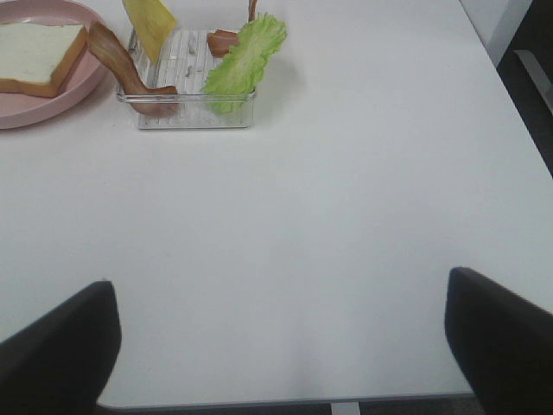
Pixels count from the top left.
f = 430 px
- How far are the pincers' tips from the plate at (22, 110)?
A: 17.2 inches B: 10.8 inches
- A: 17.2 inches
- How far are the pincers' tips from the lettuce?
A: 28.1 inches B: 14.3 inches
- B: 14.3 inches
